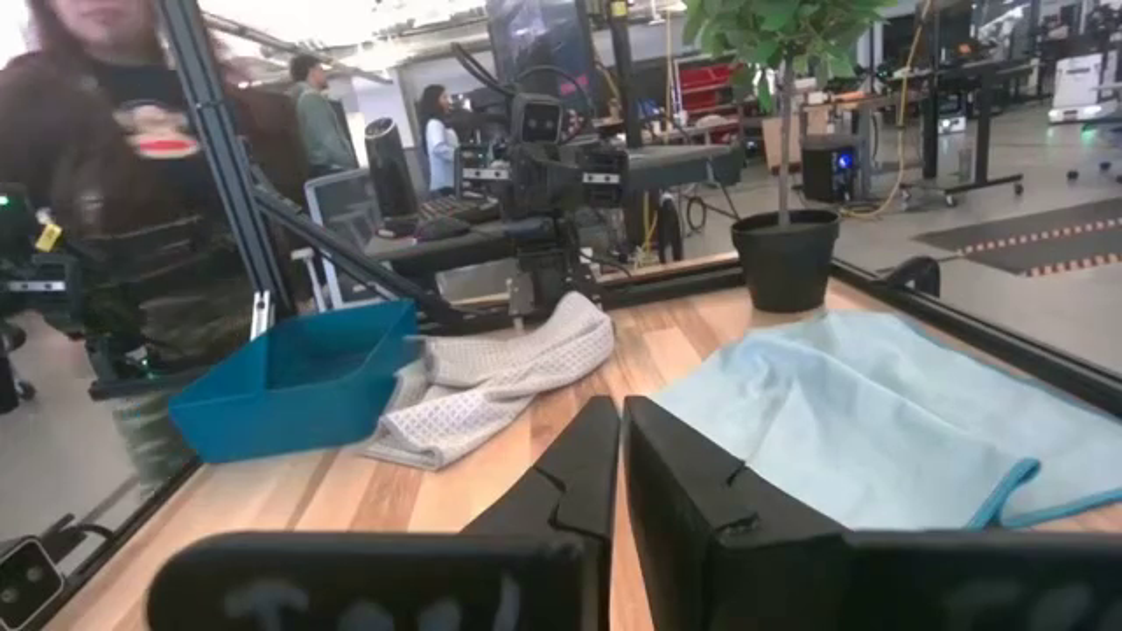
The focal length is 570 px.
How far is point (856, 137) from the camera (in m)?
4.636
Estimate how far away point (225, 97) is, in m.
0.670
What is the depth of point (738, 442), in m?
0.426
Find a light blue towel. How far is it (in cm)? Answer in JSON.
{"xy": [914, 440], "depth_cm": 36.7}
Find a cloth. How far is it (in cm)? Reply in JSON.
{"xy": [439, 411], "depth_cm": 51.1}
